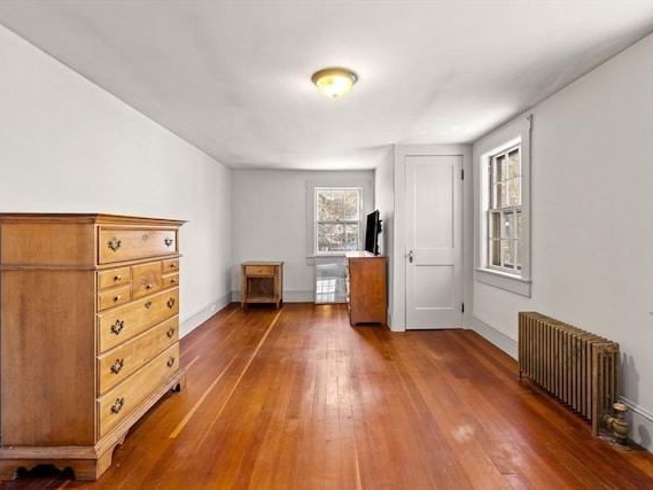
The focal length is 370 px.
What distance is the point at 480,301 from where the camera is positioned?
4.48 metres

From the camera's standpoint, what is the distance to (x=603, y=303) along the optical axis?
8.09 ft

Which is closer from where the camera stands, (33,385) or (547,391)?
(33,385)

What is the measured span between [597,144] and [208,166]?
4689 millimetres

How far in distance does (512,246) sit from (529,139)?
3.76 ft

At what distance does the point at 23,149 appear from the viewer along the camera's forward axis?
2.17m

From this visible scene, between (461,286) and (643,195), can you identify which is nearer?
(643,195)

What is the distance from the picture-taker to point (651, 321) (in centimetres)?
209

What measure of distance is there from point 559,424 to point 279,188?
5424mm

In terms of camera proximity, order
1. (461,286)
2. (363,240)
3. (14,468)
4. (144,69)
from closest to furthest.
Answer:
(14,468) < (144,69) < (461,286) < (363,240)

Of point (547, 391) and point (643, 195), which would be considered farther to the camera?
point (547, 391)

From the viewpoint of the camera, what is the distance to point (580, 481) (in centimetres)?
182

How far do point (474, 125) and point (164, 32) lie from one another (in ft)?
9.88

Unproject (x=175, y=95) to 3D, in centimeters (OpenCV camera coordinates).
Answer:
(-123, -121, 302)

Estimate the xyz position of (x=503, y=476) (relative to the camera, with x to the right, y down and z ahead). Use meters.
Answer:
(0.91, 1.19, 1.86)

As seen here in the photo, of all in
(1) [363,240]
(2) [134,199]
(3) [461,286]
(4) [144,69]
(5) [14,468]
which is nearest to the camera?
(5) [14,468]

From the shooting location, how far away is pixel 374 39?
2125 mm

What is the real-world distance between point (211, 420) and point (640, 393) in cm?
268

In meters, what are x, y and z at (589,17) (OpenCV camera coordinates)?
(1.37, -1.18, 1.88)

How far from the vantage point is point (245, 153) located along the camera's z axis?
206 inches

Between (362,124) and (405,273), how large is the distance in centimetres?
197

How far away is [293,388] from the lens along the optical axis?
2.98 metres

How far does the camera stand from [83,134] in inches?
106
